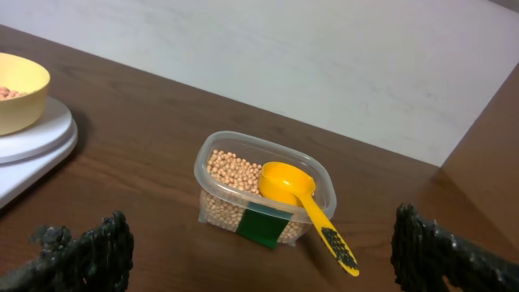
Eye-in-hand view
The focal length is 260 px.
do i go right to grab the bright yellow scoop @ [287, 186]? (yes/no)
Yes.

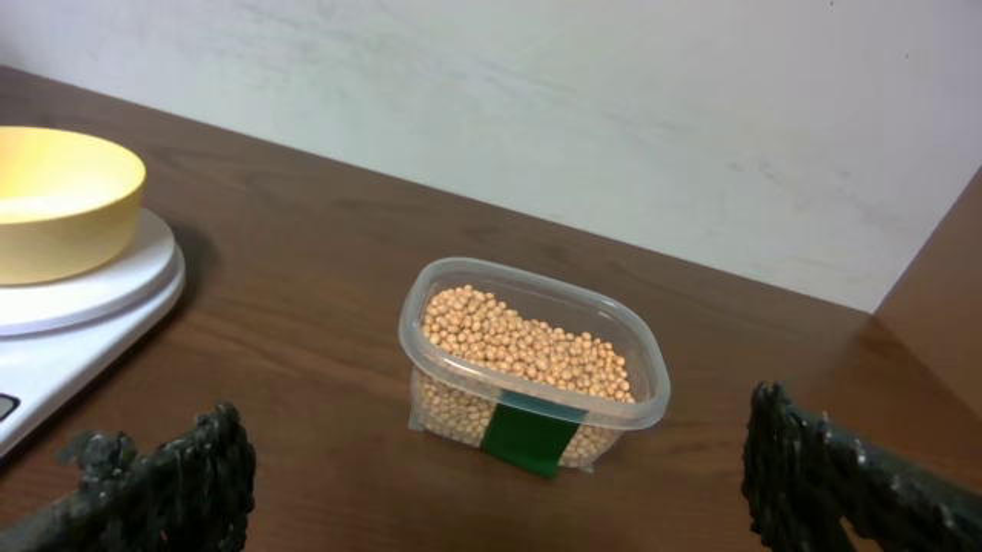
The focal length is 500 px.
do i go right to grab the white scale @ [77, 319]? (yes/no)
No.

